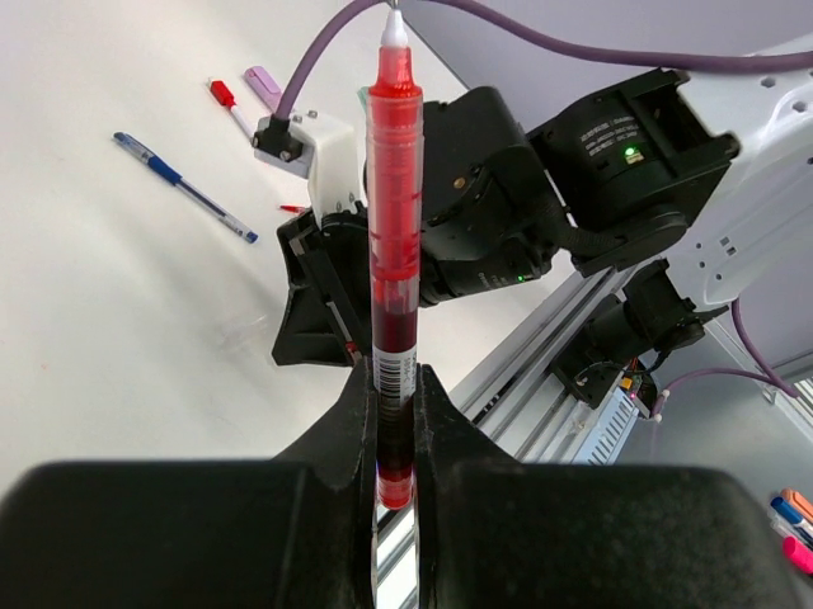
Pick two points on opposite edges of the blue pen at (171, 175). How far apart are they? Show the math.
Physical size ≈ 14.8 cm
Endpoints: (116, 133), (255, 240)
Size in the image = √((255 - 116)² + (240 - 133)²) = 175 px
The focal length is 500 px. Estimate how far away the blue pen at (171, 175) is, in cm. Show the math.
Distance from the camera = focal length · physical size / size in the image = 500 · 14.8 / 175 = 42.3 cm
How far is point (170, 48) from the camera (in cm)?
52.0
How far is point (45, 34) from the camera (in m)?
0.45
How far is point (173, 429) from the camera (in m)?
0.34
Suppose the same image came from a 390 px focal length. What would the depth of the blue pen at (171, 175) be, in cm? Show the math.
Distance from the camera = focal length · physical size / size in the image = 390 · 14.8 / 175 = 33.0 cm
